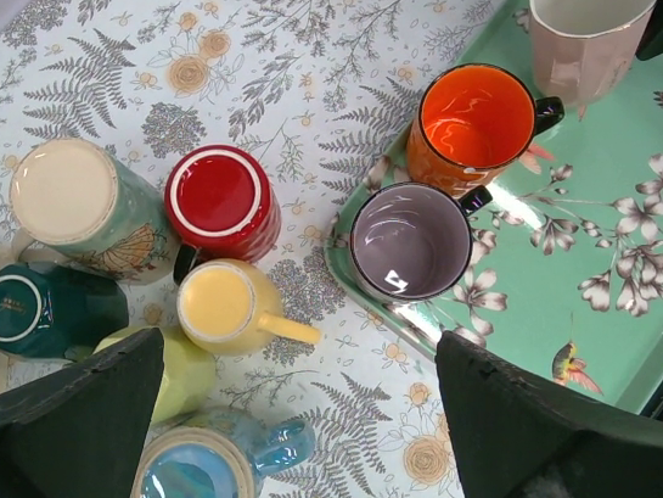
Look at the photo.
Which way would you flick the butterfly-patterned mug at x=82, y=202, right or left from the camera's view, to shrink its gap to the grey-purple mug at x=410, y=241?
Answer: Right.
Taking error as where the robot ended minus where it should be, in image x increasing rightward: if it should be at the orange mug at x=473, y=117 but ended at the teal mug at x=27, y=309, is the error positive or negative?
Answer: Negative.
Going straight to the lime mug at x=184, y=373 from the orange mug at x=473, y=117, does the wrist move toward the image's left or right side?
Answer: Left.
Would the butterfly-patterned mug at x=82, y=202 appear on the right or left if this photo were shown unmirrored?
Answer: Left.
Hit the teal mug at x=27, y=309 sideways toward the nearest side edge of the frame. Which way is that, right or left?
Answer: Left.
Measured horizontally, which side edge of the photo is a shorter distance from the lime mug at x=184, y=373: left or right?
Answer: Left.
